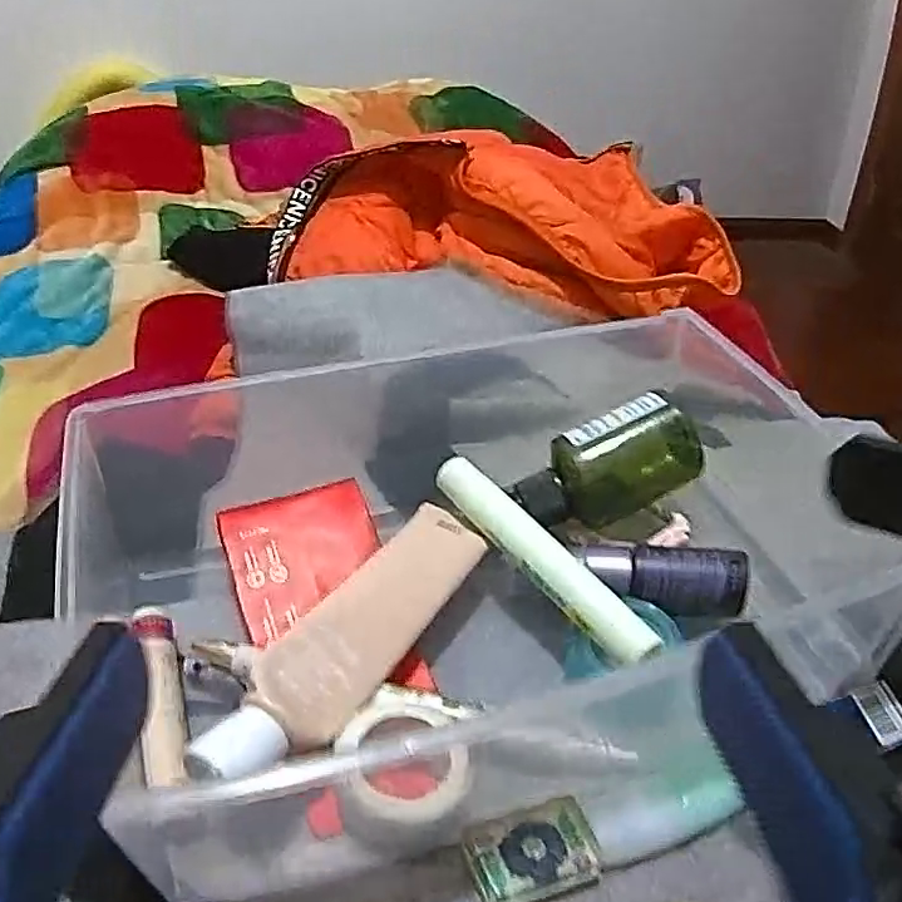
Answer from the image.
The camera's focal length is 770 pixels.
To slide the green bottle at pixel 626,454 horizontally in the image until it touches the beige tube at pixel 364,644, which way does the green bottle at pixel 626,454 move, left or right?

Left.

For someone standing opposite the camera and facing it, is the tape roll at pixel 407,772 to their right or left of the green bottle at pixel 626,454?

Right.

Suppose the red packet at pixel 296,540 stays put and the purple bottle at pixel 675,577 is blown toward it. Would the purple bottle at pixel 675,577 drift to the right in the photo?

No.

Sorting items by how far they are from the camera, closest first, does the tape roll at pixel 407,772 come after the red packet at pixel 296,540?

No.

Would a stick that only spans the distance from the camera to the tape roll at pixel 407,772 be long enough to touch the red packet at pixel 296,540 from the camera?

No.

